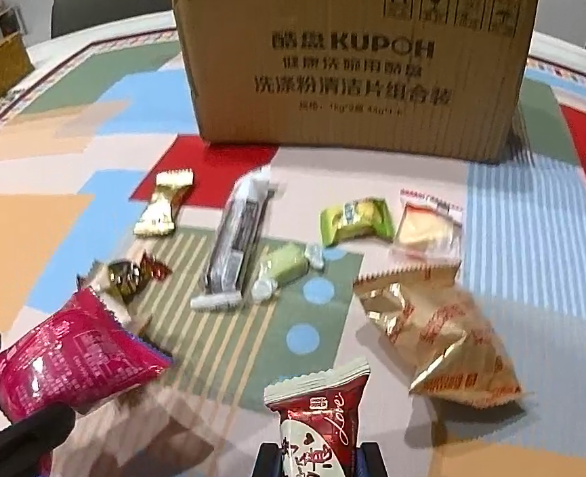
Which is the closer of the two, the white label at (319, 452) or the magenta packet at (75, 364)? The white label.
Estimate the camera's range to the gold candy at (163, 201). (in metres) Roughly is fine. 0.28 m.
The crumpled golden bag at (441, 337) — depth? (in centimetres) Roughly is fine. 16 cm.
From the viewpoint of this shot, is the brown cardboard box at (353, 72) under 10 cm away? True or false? False.
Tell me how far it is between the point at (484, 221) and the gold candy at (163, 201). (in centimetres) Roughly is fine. 22 cm.
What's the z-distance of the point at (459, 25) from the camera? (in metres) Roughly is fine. 0.22 m.
